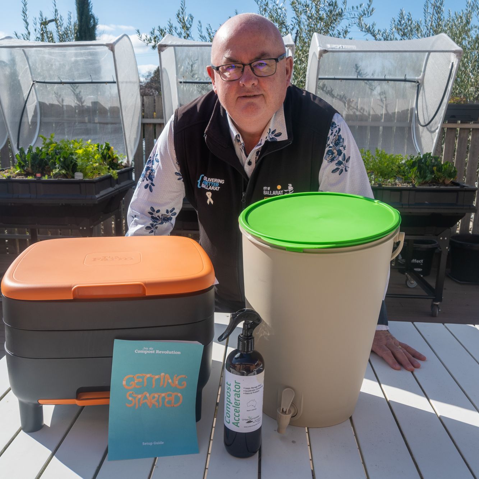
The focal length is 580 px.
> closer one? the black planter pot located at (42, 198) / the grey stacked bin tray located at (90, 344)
grey stacked bin tray
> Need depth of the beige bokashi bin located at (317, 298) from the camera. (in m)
0.988
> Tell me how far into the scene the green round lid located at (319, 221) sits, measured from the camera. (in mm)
1071
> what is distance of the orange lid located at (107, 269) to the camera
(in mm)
1045
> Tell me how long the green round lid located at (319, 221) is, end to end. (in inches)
11.6
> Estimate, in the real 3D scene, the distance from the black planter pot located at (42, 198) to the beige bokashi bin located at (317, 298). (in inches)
111.1
